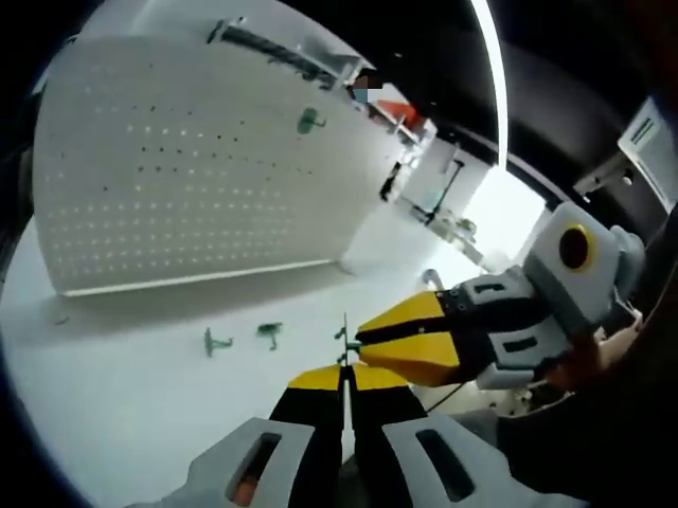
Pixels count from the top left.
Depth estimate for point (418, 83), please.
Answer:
107.2 inches.
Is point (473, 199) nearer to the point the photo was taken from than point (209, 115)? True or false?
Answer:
False.
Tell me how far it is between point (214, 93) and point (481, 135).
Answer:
197.8 inches.
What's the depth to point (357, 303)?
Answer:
21.0 inches.
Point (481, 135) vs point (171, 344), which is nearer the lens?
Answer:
Point (171, 344).
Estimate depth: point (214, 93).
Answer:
7.3 inches.
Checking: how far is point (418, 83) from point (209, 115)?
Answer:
156.9 inches.
